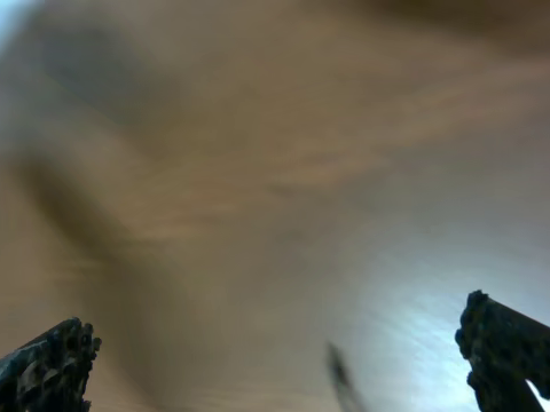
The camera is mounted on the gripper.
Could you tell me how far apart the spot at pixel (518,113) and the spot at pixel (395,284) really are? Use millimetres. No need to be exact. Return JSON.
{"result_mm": 140}

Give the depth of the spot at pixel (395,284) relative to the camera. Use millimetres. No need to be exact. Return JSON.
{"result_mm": 283}

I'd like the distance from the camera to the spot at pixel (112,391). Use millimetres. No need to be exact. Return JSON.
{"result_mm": 479}

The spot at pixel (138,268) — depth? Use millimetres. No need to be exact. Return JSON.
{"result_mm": 427}

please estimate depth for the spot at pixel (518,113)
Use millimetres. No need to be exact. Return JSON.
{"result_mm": 235}

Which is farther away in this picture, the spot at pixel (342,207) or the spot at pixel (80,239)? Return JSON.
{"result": "spot at pixel (80,239)"}

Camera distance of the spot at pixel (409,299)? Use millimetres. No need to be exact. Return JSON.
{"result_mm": 280}

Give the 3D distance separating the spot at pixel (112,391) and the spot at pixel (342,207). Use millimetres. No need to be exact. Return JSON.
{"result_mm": 403}

